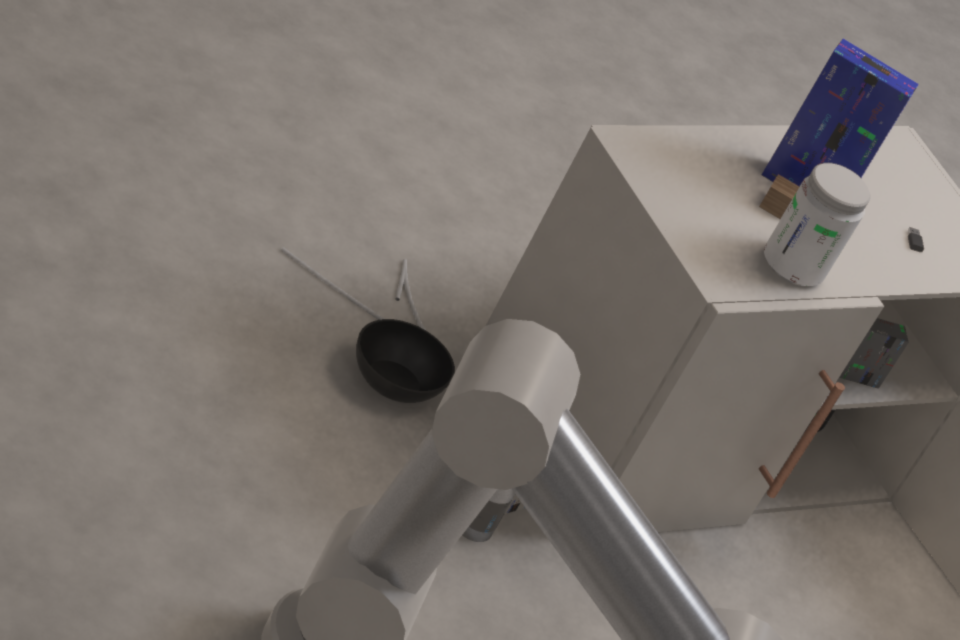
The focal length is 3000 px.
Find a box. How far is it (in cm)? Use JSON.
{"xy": [842, 116], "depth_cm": 311.7}
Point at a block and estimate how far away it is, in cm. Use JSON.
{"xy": [779, 196], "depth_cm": 312.7}
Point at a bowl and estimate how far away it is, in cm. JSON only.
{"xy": [403, 361], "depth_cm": 326.6}
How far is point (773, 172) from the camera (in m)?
3.181
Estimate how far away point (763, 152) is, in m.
3.224
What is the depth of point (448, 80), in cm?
371.7
